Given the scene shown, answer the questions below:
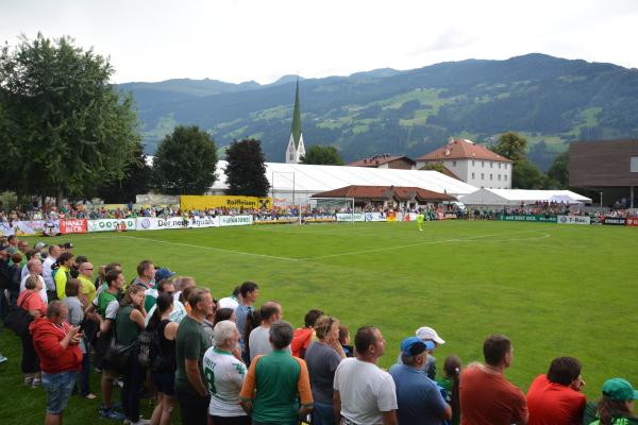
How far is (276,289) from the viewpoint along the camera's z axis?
1542cm

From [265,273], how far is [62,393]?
12.6 m

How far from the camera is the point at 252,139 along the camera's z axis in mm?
65438

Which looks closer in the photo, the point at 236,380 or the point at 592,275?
the point at 236,380

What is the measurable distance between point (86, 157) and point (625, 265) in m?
37.6

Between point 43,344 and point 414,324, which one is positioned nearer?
point 43,344

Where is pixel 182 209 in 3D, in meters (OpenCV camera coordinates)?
(-13.70, -0.27, 50.47)

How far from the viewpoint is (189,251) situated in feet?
83.9

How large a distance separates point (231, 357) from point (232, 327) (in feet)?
0.94

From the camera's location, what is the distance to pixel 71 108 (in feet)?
129

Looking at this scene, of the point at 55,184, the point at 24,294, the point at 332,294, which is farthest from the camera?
the point at 55,184

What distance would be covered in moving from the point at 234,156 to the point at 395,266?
4653cm

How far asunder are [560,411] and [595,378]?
4751 mm

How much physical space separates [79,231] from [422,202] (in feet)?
142

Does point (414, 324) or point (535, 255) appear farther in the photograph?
point (535, 255)

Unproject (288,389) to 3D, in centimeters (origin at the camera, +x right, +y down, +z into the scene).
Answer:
(-26, 152, 431)

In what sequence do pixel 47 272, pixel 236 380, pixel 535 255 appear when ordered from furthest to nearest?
pixel 535 255 > pixel 47 272 > pixel 236 380

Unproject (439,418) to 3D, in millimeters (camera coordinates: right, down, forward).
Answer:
(1026, 1749, 4277)

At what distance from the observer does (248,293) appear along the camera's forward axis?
268 inches

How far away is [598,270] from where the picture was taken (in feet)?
65.1

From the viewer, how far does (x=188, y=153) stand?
64.4 meters

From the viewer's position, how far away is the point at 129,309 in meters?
6.22

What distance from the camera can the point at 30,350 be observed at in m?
7.85
